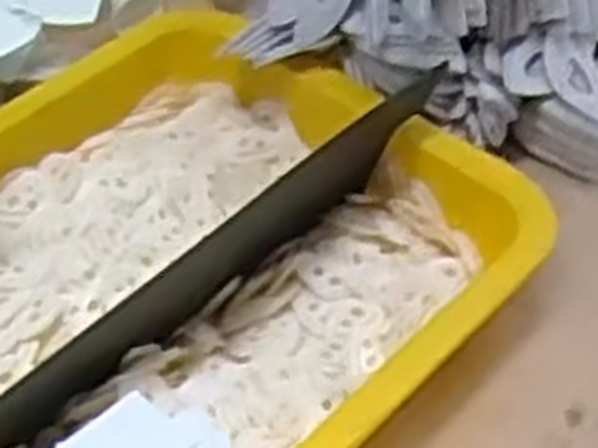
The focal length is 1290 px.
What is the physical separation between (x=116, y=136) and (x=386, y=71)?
0.114m

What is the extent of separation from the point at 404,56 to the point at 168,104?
0.100 metres

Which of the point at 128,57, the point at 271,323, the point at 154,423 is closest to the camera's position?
the point at 154,423

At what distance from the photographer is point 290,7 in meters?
0.517

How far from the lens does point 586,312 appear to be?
0.507m

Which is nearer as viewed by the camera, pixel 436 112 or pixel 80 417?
pixel 80 417

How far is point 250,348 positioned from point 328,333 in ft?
0.099

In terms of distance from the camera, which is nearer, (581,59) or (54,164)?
(54,164)

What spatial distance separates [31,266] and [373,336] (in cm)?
12.7

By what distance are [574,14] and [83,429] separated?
288mm

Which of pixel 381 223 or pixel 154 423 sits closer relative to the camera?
pixel 154 423

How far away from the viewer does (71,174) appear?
498 mm

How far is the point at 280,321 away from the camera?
471 mm

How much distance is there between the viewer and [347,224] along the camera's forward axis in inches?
19.87

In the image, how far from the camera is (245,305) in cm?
47.4

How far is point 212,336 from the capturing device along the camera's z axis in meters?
0.460

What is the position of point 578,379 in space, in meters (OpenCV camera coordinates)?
(0.102, 0.057, 0.482)

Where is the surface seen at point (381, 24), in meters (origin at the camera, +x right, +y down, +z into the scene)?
(0.032, -0.078, 0.516)

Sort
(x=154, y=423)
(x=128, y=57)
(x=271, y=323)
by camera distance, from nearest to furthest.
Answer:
(x=154, y=423)
(x=271, y=323)
(x=128, y=57)

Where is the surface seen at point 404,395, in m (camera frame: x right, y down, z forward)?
(0.034, 0.056, 0.419)

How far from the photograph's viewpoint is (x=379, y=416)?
1.355ft

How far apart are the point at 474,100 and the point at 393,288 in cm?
9.7

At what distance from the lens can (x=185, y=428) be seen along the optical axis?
0.402 metres
